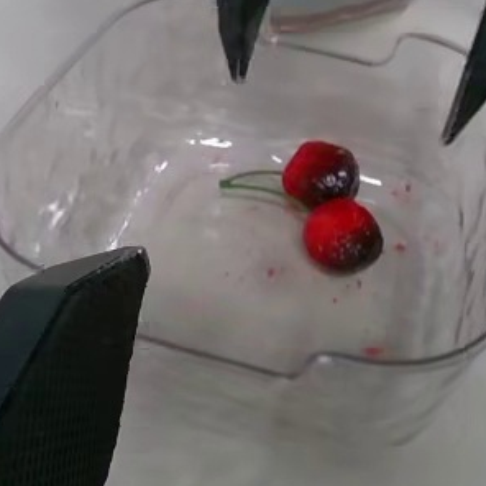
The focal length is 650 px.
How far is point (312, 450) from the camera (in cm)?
21.3
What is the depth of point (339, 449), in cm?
21.5
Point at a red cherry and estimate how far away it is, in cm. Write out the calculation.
Location: (342, 232)
Edge pixels: (325, 203), (359, 270)
Apparent span = sqrt((359 - 325)^2 + (270 - 203)^2) = 75 px
Physical span ≈ 3.0 cm
Depth = focal length * physical span / apparent span = 650 * 3.0 / 75 = 26.0 cm
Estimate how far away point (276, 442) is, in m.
0.213
